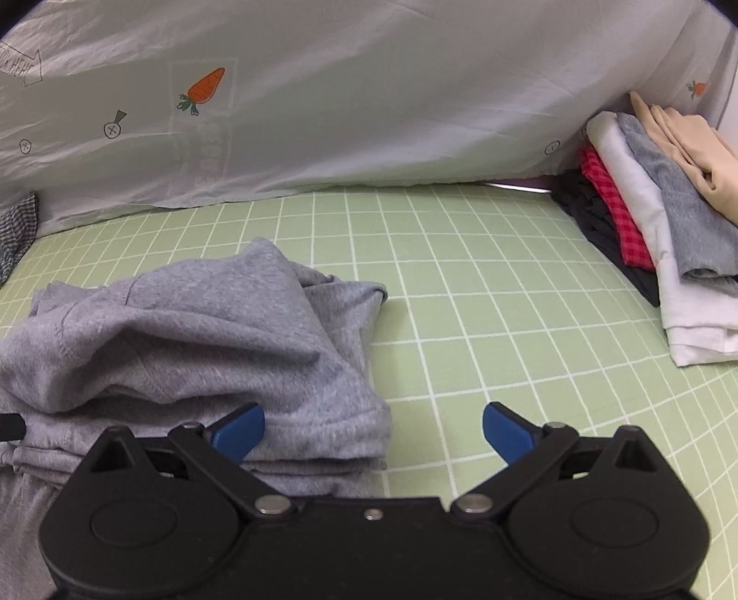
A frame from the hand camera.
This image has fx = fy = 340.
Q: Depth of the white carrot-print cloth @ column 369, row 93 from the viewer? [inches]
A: 12.5in
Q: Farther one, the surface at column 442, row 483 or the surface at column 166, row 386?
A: the surface at column 442, row 483
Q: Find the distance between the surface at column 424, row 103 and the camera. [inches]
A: 13.1in
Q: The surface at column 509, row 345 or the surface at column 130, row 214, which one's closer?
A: the surface at column 509, row 345
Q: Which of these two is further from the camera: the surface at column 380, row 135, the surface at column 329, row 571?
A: the surface at column 380, row 135
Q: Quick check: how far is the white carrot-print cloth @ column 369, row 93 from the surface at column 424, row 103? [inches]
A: 2.5in
